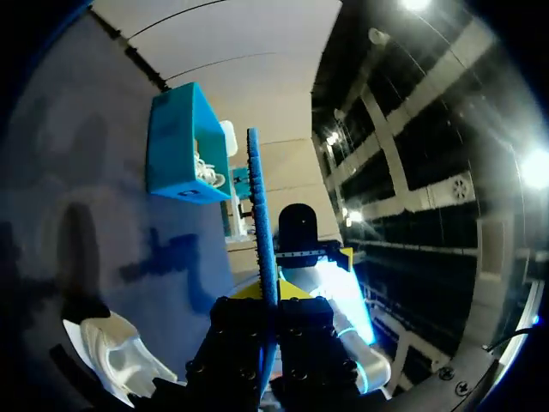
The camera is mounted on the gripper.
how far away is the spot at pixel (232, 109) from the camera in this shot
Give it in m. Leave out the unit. 2.15
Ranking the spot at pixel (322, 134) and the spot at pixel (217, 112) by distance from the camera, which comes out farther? spot at pixel (322, 134)
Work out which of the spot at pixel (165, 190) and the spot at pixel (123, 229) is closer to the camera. spot at pixel (123, 229)
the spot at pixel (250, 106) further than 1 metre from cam Yes
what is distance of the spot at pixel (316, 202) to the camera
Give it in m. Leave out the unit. 2.48
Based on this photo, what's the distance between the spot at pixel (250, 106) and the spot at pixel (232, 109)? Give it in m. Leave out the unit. 0.26
